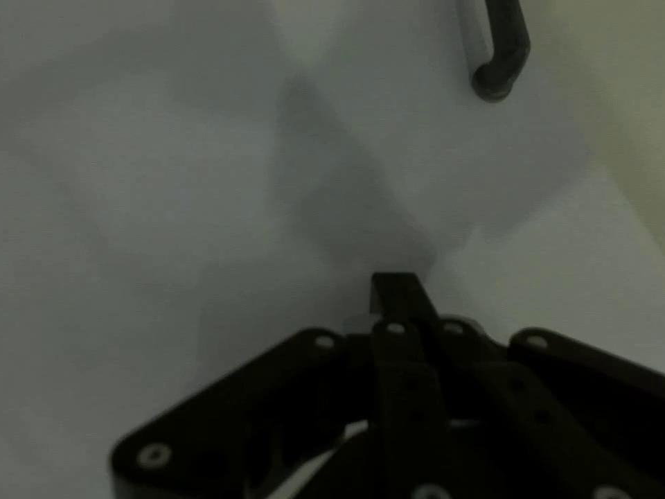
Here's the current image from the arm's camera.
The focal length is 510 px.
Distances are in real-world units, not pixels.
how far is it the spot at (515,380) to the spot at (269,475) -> 52 millimeters.
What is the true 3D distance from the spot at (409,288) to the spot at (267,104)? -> 79 millimeters.
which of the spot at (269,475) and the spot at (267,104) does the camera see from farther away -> The spot at (267,104).
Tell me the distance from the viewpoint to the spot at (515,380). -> 101 millimeters.
